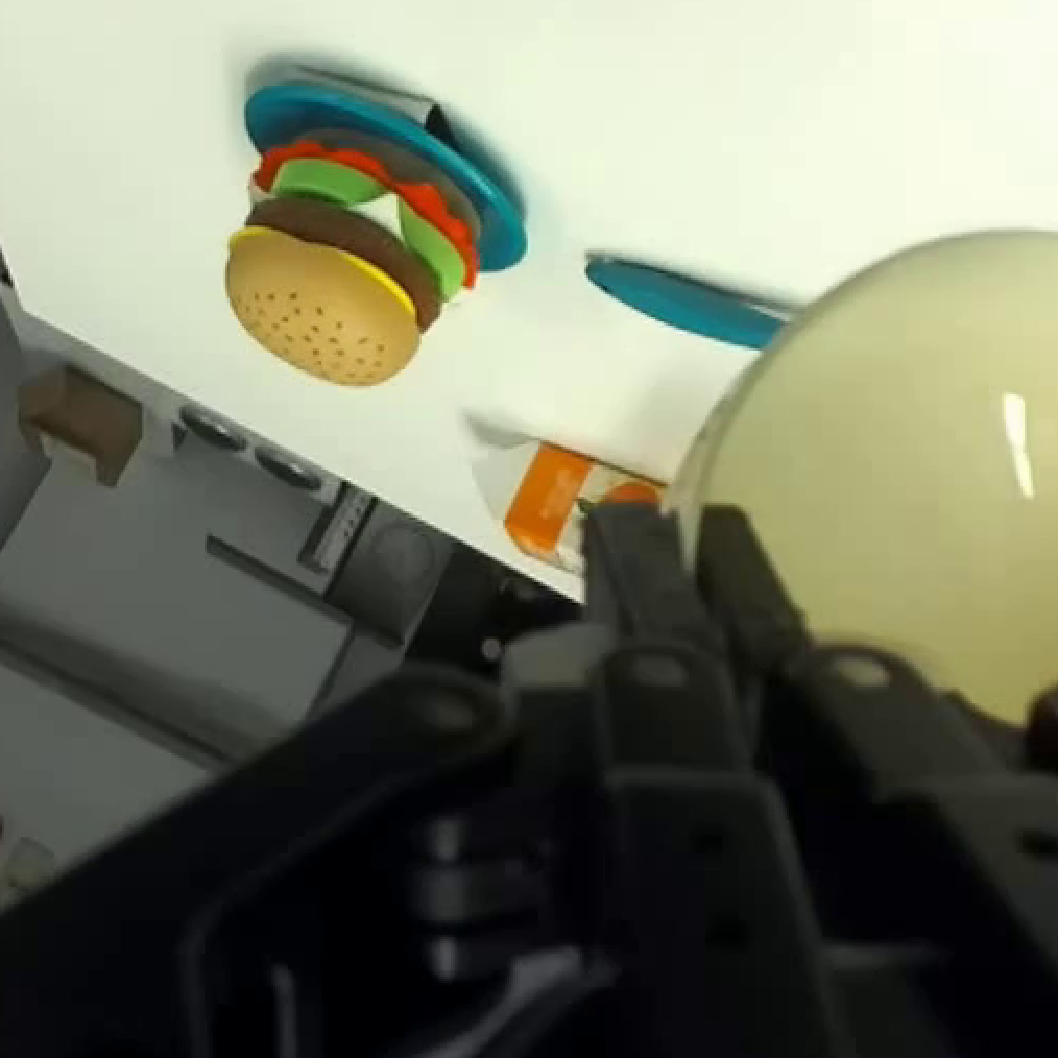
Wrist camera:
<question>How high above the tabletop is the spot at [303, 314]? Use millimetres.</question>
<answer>61 millimetres</answer>
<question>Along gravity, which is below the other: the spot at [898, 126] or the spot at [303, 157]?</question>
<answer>the spot at [898, 126]</answer>
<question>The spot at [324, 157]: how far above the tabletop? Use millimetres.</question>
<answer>21 millimetres</answer>
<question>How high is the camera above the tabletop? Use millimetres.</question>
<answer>201 millimetres</answer>
